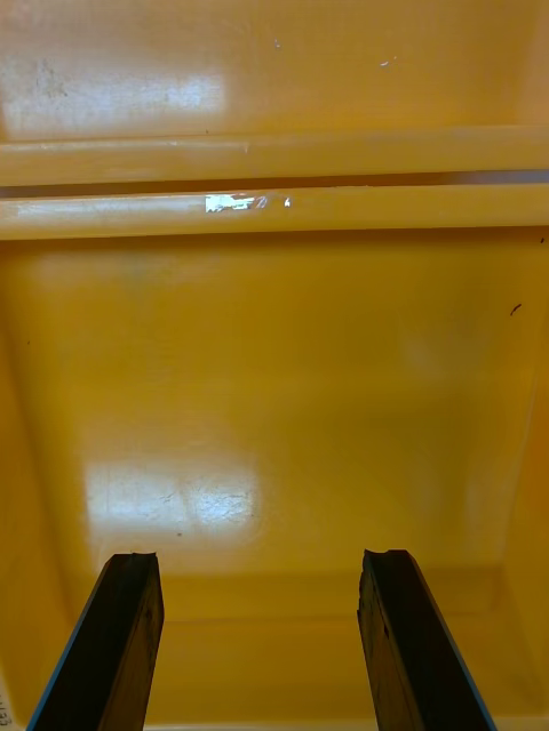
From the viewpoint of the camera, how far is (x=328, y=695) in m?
0.276

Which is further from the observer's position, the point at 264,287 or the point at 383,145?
the point at 264,287

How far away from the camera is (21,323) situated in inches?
9.60

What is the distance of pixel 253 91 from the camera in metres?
0.208

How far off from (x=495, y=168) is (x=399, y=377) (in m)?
0.125

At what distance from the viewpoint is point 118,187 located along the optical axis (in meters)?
0.162

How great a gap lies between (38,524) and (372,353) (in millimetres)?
229

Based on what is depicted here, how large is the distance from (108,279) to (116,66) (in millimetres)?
99

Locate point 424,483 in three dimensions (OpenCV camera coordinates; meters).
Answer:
(0.100, 0.080, 0.278)

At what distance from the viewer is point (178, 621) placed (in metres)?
0.313

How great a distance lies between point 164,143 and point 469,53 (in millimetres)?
151

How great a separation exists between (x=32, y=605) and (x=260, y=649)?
0.487 ft

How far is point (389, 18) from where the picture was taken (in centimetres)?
19.9

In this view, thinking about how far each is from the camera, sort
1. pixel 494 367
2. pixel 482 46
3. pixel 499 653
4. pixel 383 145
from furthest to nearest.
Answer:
pixel 499 653
pixel 494 367
pixel 482 46
pixel 383 145

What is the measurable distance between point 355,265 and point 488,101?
97 mm

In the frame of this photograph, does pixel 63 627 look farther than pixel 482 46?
Yes

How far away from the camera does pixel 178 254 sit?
0.760 feet

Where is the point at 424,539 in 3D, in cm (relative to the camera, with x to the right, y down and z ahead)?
(10.5, 12.1, 29.2)

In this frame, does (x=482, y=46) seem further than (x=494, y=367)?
No

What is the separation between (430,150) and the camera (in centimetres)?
15.8

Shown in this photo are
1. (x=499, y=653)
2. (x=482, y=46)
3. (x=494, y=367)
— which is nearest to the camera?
(x=482, y=46)

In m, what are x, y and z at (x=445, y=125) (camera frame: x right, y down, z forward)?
(0.087, -0.110, 0.213)

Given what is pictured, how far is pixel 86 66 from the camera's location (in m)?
0.204
